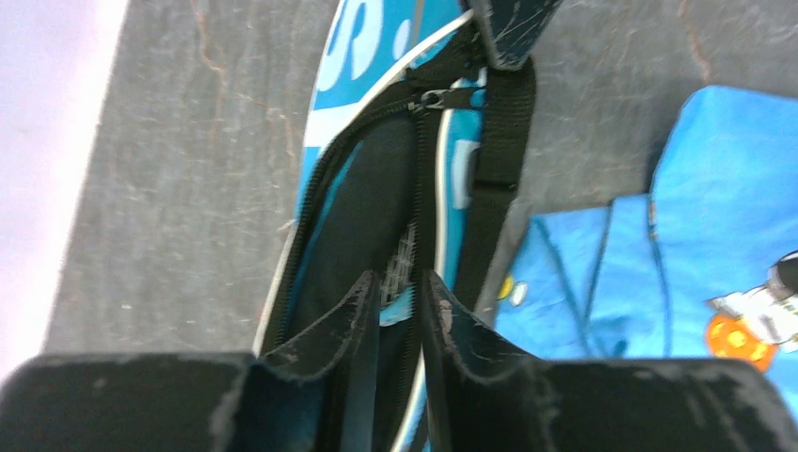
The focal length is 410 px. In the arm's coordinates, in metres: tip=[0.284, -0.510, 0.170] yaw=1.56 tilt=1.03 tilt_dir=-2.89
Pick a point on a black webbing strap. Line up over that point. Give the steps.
Black webbing strap: pixel (497, 162)
Spot straight below the gripper: (486, 271)
Gap right in the picture ≈ 0.033 m
Gap up in the picture ≈ 0.044 m
Picture right, in the arm's axes = (cos(yaw), sin(yaw)) = (cos(1.56), sin(1.56)) = (0.011, 1.000)
Picture up, in the arm's axes = (-sin(yaw), cos(yaw)) = (-1.000, 0.011)
Move = gap right · picture right + gap up · picture up = 0.033 · (0.011, 1.000) + 0.044 · (-1.000, 0.011) = (-0.044, 0.033) m
Goal = tip + move = (0.284, -0.510) + (-0.044, 0.033) = (0.240, -0.477) m
Distance to move = √((-0.044)² + 0.033²) = 0.055 m
Lined up before the move (within 0.02 m)? 0.055 ≥ 0.02, so no
